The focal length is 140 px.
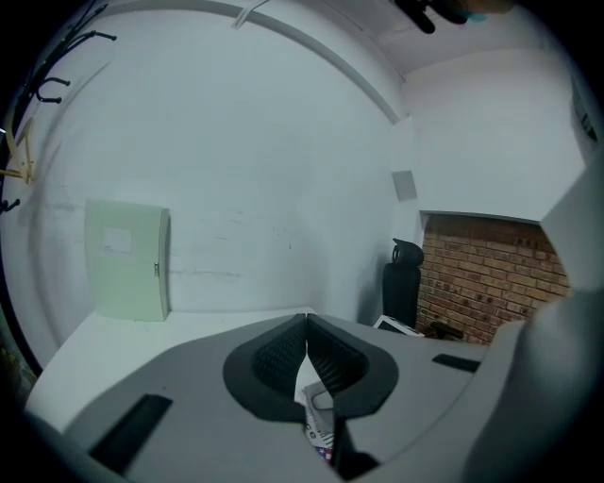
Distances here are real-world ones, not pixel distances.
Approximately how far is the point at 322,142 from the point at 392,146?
2.438ft

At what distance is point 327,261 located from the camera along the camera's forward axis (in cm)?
64.0

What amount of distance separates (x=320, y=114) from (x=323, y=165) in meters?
0.266

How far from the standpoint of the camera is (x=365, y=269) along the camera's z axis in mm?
814

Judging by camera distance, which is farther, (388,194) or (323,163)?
(388,194)

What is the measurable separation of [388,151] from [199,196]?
1.179 meters

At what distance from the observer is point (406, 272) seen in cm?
74.9

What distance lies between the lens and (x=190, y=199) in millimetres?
346

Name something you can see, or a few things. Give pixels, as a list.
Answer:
- book (321, 436)

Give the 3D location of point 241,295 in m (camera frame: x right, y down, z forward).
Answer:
(-0.219, 0.186, 0.455)

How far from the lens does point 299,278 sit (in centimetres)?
57.4

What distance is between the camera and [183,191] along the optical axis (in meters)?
0.332

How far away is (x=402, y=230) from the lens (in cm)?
94.8

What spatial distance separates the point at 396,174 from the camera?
34.13 inches

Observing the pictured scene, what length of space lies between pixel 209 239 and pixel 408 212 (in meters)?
1.215

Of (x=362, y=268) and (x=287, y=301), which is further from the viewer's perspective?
(x=362, y=268)

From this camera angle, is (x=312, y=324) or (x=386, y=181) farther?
(x=386, y=181)

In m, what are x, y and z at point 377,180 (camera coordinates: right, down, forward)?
(0.462, -0.387, 0.800)
